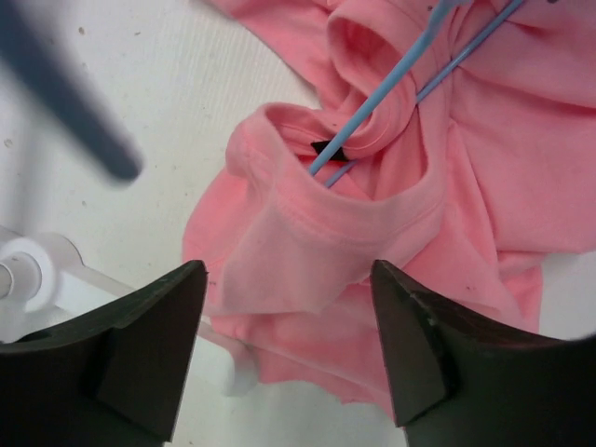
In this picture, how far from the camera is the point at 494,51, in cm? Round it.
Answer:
~18 cm
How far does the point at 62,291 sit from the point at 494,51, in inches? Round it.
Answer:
~12 in
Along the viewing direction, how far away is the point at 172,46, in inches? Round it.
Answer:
~10 in
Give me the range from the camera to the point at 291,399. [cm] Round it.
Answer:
~26 cm
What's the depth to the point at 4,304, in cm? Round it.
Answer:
~30 cm
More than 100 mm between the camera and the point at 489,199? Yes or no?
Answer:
yes
